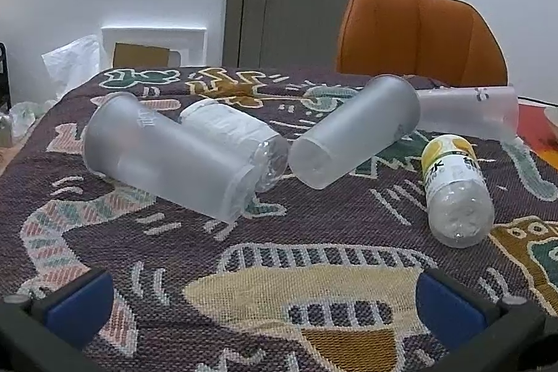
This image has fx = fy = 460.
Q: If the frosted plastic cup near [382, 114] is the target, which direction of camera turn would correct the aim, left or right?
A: right
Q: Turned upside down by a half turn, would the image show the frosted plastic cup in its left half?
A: yes
